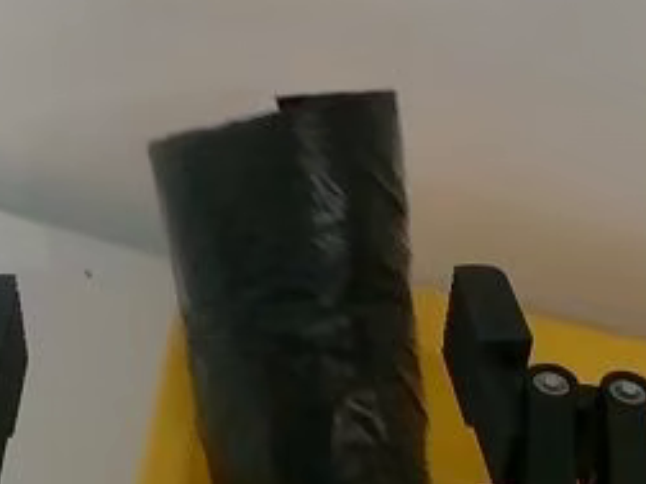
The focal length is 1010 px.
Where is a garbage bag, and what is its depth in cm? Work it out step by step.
Position in the image: (290, 247)
Edge pixels: (186, 328), (410, 308)
Apparent span = √((410 - 186)² + (328 - 308)²) = 225 px
Actual span ≈ 4.2 cm
Distance = focal length · actual span / apparent span = 1010 · 4.2 / 225 = 18.9 cm
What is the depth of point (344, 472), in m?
0.177
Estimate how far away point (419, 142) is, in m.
0.261
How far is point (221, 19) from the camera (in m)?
0.242
